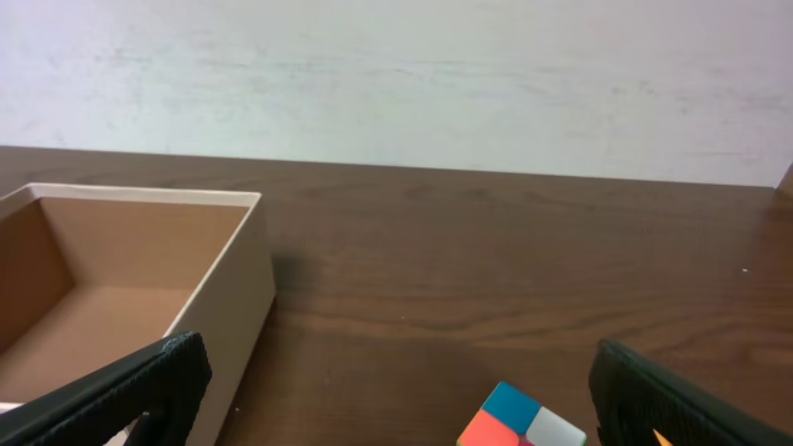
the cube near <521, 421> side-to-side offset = right by 7 cm
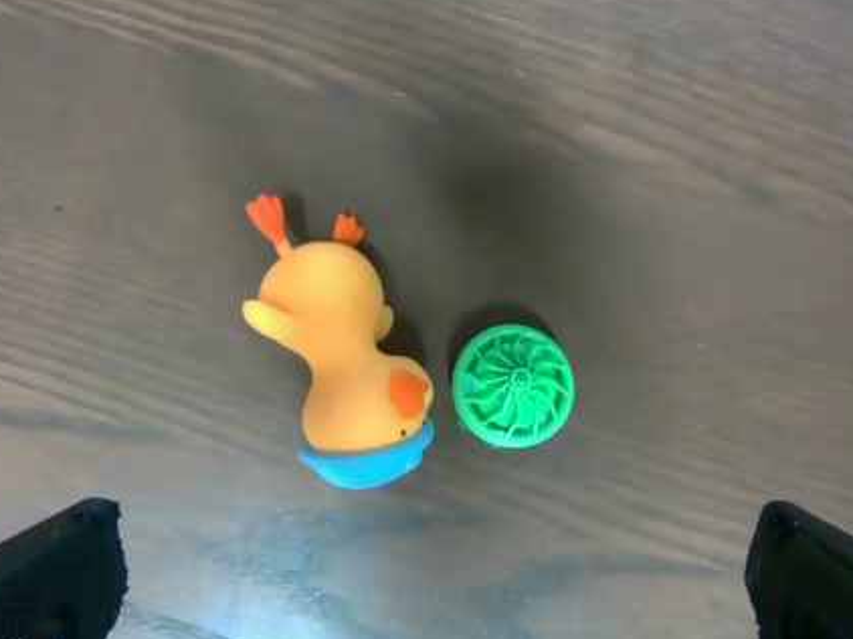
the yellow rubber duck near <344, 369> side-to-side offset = left by 3 cm
